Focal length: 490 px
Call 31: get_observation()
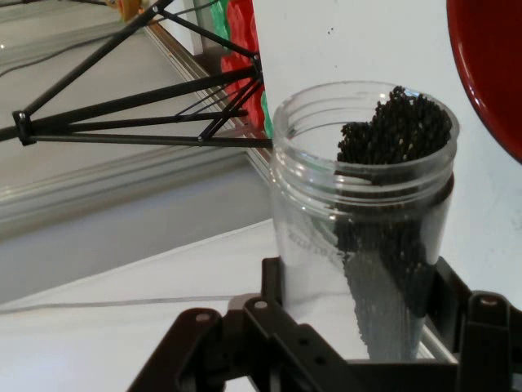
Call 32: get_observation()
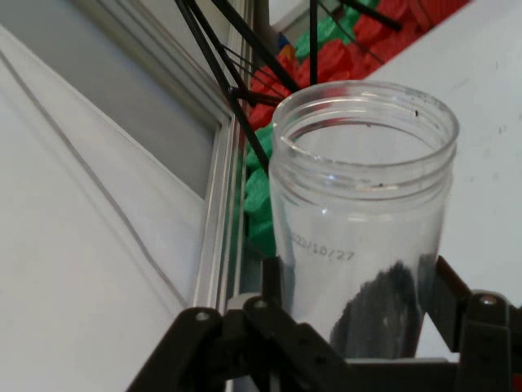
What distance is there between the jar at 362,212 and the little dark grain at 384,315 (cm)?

4.3 centimetres

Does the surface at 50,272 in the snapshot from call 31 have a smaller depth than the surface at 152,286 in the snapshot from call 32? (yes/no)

no

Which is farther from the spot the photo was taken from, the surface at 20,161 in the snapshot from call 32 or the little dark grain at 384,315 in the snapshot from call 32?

the surface at 20,161 in the snapshot from call 32

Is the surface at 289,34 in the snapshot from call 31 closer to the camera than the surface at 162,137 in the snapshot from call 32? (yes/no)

yes

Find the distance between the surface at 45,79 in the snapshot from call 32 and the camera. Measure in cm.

79.2 centimetres

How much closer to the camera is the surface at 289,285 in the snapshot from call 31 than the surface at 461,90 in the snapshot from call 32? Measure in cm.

45.4 centimetres

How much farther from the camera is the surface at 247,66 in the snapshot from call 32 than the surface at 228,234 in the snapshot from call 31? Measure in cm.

41.6 centimetres

